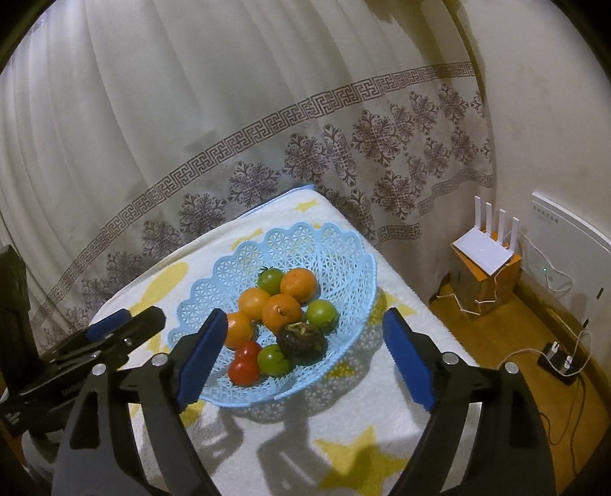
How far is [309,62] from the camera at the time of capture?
1.239 feet

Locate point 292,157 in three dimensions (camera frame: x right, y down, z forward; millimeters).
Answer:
(-28, -232, 557)

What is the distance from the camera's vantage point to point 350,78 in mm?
408

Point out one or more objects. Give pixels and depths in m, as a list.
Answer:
- light blue lattice basket [343,248]: 0.237 m
- patterned curtain [230,132]: 0.490 m
- dark wrinkled fruit [301,338]: 0.175 m
- box [482,286]: 0.632 m

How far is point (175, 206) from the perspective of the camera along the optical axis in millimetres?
540

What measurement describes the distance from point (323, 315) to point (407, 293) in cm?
8.3

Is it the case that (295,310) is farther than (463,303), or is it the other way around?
(463,303)

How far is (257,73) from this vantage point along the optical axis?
0.429 meters

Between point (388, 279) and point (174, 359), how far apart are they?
0.207m

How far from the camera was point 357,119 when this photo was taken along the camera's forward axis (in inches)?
18.95

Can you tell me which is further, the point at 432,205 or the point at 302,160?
the point at 432,205

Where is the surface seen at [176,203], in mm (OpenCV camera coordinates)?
(-328, -121, 536)

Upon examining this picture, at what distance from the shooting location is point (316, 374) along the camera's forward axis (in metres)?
0.125

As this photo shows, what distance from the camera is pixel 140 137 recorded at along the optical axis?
424mm

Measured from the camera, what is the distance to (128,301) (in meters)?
0.465

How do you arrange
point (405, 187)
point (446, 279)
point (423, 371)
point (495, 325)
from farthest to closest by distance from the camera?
1. point (446, 279)
2. point (495, 325)
3. point (405, 187)
4. point (423, 371)

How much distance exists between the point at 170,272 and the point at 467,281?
959 millimetres

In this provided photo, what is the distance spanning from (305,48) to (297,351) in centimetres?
54.0
